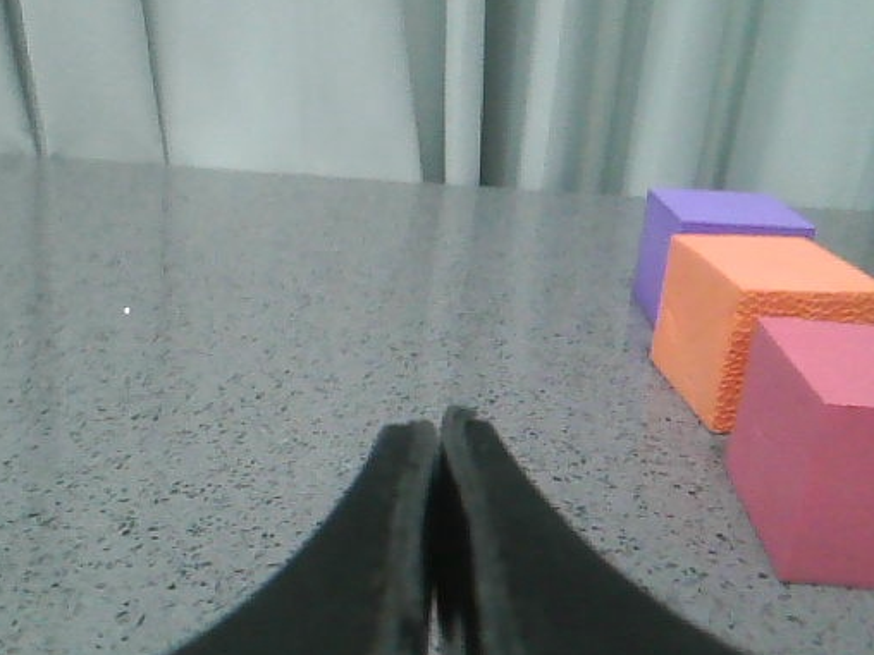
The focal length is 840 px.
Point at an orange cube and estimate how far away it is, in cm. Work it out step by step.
Pixel: (730, 281)
Opposite edges: (656, 365), (822, 249)
Apparent size = sqrt((822 - 656)^2 + (365 - 249)^2) = 203 px
Actual size: about 8.2 cm
Distance from the camera = focal length * actual size / apparent size = 840 * 8.2 / 203 = 33.9 cm
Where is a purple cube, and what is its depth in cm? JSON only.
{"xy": [677, 208], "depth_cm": 40.2}
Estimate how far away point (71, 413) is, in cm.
30.6
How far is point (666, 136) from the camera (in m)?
0.65
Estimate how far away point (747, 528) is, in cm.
26.8
